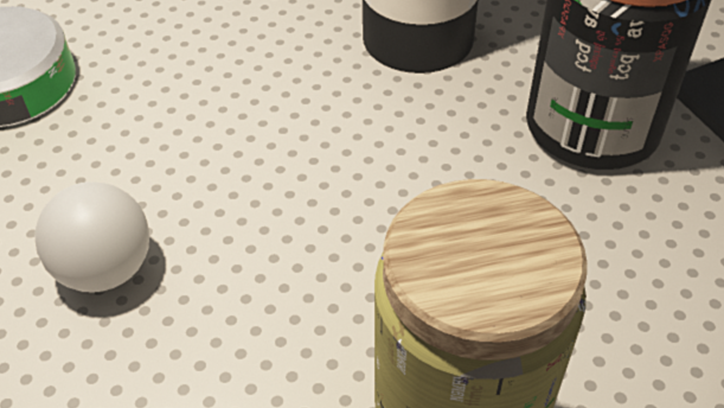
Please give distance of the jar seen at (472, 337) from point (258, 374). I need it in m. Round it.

0.18

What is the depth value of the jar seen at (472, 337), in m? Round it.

0.27

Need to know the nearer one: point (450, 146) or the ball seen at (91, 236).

ball seen at (91, 236)

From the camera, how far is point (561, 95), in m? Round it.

0.47

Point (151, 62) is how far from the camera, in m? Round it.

0.57

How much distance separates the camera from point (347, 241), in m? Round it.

0.47

